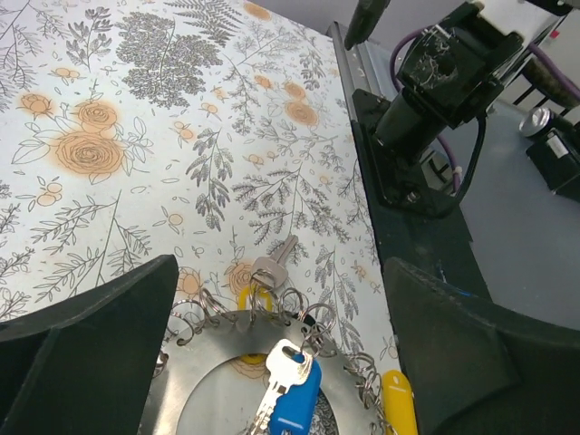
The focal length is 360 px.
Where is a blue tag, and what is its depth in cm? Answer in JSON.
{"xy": [293, 414], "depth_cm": 19.1}
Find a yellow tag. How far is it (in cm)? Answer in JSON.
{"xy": [397, 393], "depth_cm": 22.9}
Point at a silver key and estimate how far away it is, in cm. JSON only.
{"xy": [268, 271], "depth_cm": 24.6}
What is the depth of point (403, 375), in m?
0.24
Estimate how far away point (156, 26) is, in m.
0.37
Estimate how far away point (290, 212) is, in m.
0.29
